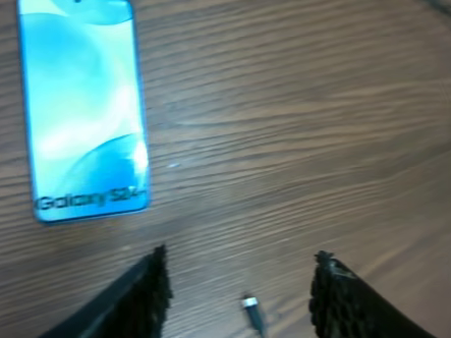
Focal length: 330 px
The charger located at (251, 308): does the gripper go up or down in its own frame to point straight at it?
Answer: The gripper should go down.
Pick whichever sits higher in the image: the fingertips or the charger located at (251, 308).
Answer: The fingertips are higher in the image.
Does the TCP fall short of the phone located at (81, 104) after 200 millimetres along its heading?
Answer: No.
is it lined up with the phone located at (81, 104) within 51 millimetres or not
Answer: No.
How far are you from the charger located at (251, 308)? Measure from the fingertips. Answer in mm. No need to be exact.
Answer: 199 millimetres, roughly.
